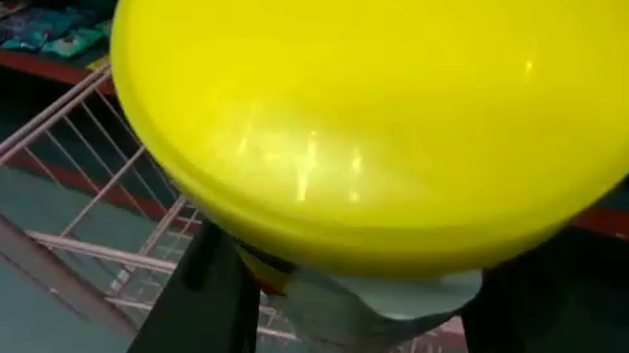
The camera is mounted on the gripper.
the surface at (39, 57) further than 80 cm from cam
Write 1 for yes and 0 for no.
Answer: 1
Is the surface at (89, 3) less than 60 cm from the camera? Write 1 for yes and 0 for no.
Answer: 0
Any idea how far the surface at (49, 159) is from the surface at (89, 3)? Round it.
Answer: That's roughly 55 cm.
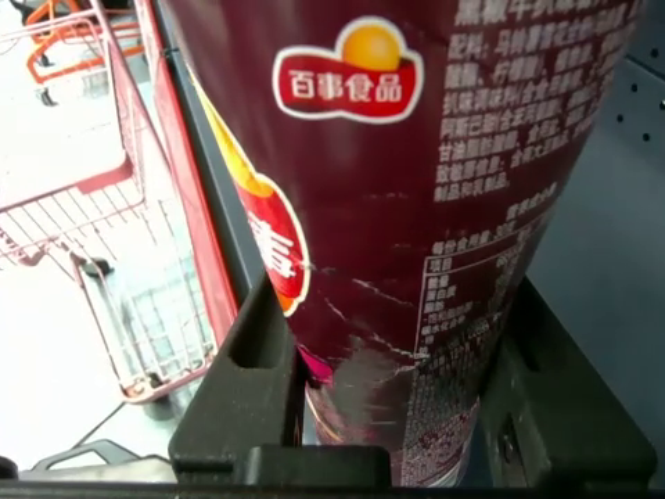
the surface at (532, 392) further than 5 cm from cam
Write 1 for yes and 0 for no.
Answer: 1
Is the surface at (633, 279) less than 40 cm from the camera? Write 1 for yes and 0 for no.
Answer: 1
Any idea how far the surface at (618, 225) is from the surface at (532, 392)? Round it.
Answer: That's roughly 24 cm.
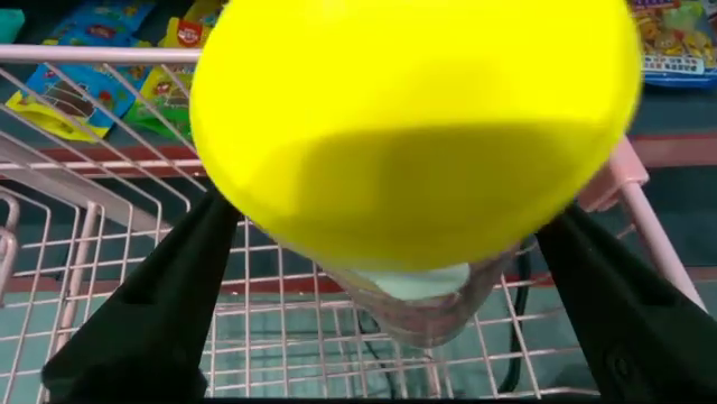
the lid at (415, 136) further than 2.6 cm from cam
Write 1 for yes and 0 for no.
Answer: 1
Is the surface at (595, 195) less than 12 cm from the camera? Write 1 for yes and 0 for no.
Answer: 0
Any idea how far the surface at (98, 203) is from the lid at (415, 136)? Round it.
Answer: That's roughly 36 cm.
